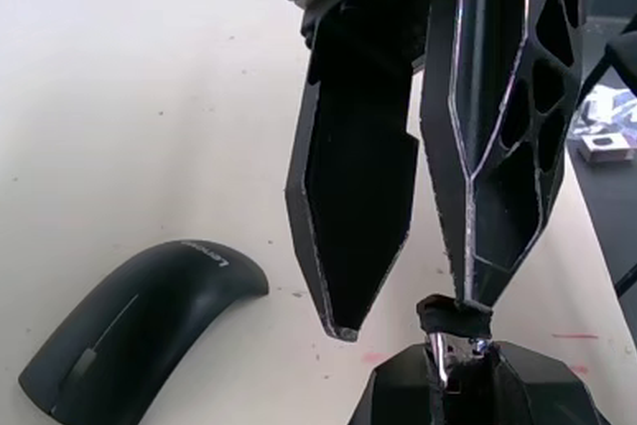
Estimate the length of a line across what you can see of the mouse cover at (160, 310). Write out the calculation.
Real span: about 9.9 cm
Edge pixels: (57, 421), (222, 246)
Apparent span = sqrt((222 - 57)^2 + (421 - 246)^2) = 241 px
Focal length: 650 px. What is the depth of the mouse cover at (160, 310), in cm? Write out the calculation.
Depth = focal length * real span / apparent span = 650 * 9.9 / 241 = 26.7 cm
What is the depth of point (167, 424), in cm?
25.6
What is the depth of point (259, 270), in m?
0.303
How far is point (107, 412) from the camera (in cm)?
24.3
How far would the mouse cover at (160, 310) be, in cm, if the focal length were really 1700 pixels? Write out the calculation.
Depth = focal length * real span / apparent span = 1700 * 9.9 / 241 = 69.8 cm
